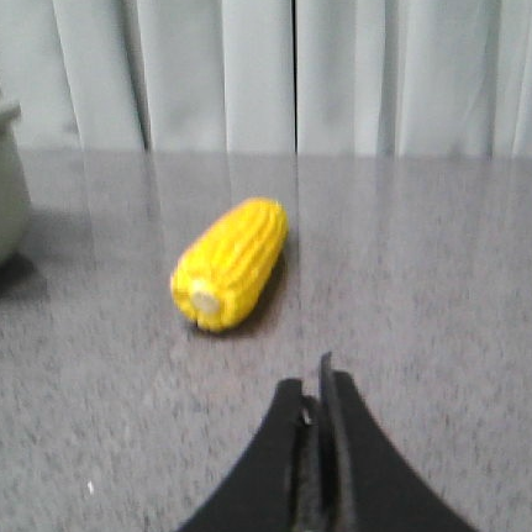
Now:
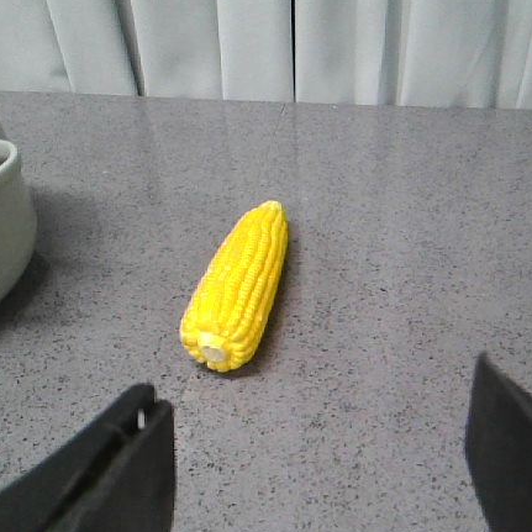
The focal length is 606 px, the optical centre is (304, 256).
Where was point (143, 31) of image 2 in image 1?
[153, 86]
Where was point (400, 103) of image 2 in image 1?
[399, 153]
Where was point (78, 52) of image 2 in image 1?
[89, 107]
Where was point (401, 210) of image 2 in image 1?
[403, 221]
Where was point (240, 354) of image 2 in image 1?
[233, 307]
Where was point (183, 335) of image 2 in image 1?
[173, 286]
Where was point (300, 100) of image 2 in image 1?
[301, 152]
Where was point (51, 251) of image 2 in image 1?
[42, 250]
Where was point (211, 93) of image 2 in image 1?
[216, 148]
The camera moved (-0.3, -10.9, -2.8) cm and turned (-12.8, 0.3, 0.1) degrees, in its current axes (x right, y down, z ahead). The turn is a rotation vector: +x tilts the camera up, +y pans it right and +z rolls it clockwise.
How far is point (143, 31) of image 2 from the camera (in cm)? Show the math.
Match in image 1: (153, 86)
Lens distortion: small
Without the rotation = (153, 86) rotated by (12.8, -0.3, -0.1) degrees = (135, -73)
Disparity in y = -73 − 31 = -104 px
Pixels from centre = -73 − 256 = -329 px
Depth = (focal length × move down − pixels from centre × move ahead) / disparity = (606 × (-10.9) − (-329) × (-2.8)) / (-104) = (-6605.4 − 921.2) / (-104) = -7526.6 / (-104) = 72.4 cm
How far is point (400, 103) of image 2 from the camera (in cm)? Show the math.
Match in image 1: (399, 153)
Lens distortion: small
Without the rotation = (399, 153) rotated by (12.8, -0.3, -0.1) degrees = (402, 6)
Disparity in y = 6 − 103 = -97 px
Pixels from centre = 6 − 256 = -250 px
Depth = (focal length × move down − pixels from centre × move ahead) / disparity = (606 × (-10.9) − (-250) × (-2.8)) / (-97) = (-6605.4 − 700) / (-97) = -7305.4 / (-97) = 75.3 cm
